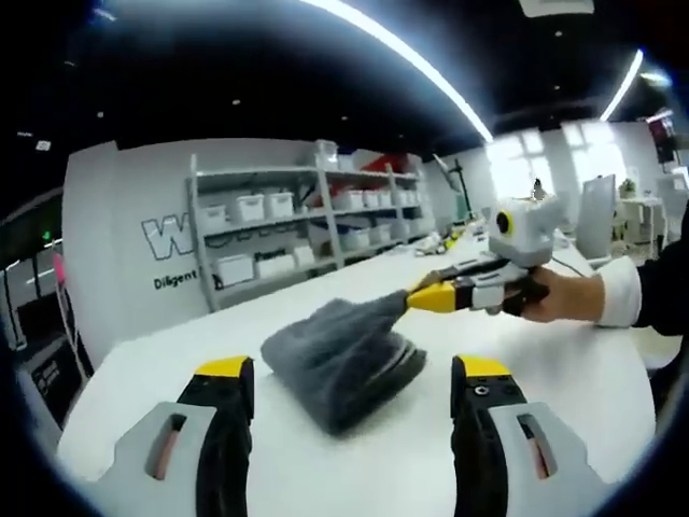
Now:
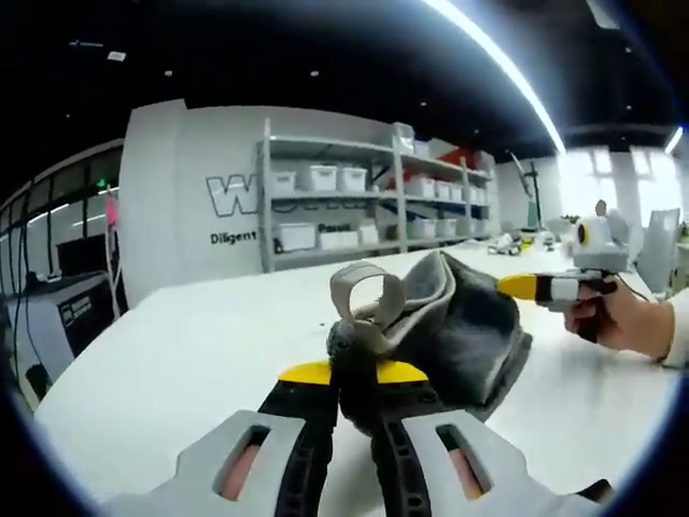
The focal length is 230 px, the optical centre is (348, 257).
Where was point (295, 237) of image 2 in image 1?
[233, 270]
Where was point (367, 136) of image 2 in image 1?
[291, 157]
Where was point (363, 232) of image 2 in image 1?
[298, 253]
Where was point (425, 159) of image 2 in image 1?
[350, 172]
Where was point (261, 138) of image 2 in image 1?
[188, 175]
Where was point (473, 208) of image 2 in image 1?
[404, 210]
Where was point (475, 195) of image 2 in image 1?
[405, 198]
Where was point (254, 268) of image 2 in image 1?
[200, 308]
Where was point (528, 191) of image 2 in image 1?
[454, 186]
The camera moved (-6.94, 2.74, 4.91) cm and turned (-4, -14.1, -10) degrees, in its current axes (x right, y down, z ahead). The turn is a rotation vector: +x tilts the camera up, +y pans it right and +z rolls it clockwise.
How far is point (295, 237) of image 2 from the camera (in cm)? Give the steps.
In image 1: (233, 270)
Lens distortion: too large to triangulate
Depth ≈ 229.3 cm
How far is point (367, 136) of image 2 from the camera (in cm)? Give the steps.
In image 1: (291, 157)
Lens distortion: too large to triangulate
Depth ≈ 310.7 cm
